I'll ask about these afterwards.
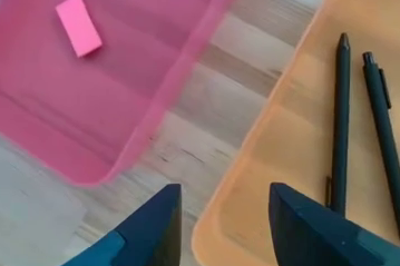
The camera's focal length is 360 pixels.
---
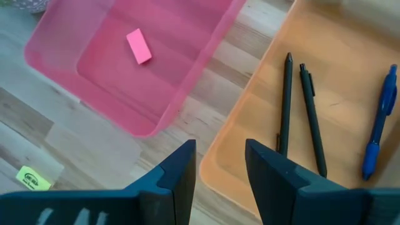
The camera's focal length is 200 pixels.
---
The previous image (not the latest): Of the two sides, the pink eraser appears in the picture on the left.
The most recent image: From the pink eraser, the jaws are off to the right as seen in the photo.
